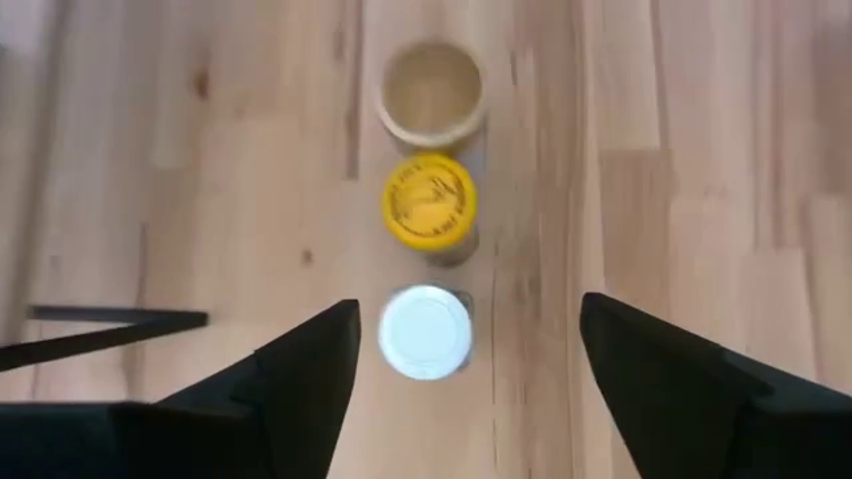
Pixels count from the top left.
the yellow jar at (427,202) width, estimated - 4.8 centimetres
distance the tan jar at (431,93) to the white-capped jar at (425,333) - 12.1 centimetres
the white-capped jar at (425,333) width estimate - 4.5 centimetres
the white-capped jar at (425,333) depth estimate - 20.8 centimetres
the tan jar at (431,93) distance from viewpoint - 22.2 centimetres
